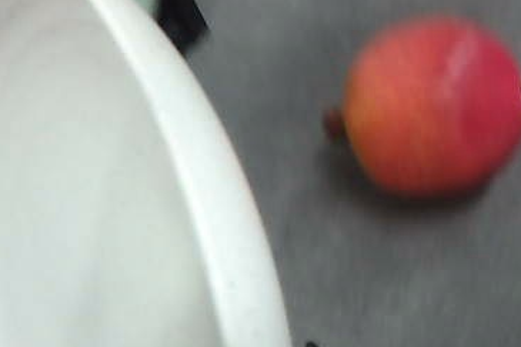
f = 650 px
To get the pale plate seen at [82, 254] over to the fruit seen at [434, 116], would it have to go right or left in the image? right
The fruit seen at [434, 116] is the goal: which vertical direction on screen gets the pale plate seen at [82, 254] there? up
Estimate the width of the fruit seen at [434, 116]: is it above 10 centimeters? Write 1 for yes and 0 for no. 0
